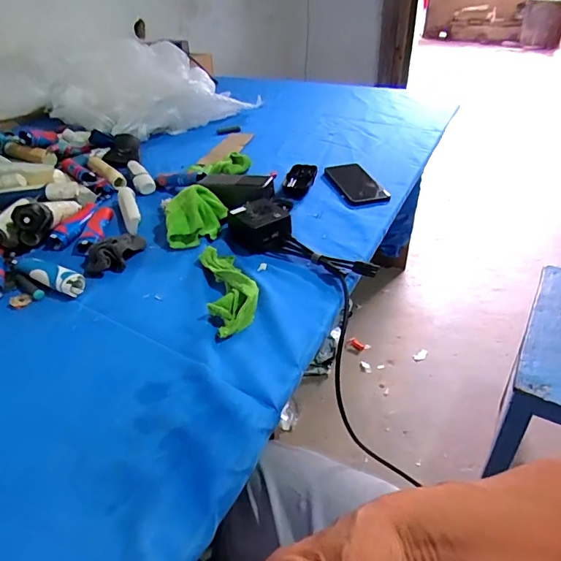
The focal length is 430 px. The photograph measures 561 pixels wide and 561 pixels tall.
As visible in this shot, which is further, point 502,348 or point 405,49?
point 405,49

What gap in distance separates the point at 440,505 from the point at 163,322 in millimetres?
368

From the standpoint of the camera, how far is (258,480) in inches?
20.94

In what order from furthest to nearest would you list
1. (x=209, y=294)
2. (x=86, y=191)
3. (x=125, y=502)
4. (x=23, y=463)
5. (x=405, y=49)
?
(x=405, y=49) → (x=86, y=191) → (x=209, y=294) → (x=23, y=463) → (x=125, y=502)

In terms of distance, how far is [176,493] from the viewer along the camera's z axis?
1.190 ft

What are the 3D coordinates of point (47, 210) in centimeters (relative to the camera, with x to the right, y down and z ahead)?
(-35.4, -10.7, 65.1)

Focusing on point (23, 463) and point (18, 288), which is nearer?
point (23, 463)

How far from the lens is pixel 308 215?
29.26 inches

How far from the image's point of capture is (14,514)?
354 mm

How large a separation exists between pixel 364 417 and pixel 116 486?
0.889 m

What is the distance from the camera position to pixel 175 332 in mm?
523

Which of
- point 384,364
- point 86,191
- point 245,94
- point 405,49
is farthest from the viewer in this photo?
point 405,49

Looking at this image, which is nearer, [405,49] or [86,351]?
[86,351]

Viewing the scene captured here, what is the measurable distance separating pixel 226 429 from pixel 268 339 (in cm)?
12.6

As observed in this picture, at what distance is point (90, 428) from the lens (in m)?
0.424

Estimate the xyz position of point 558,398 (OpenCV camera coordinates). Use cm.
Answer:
(43.3, 18.4, 66.9)

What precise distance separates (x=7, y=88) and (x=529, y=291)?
5.816ft

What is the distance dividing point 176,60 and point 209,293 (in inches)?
31.16

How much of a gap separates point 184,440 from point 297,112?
98.0 cm

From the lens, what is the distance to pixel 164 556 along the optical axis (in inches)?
12.86

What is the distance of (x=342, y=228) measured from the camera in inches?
27.94

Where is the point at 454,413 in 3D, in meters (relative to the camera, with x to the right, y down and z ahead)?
(0.459, 0.349, 1.131)

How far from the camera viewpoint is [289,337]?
514mm
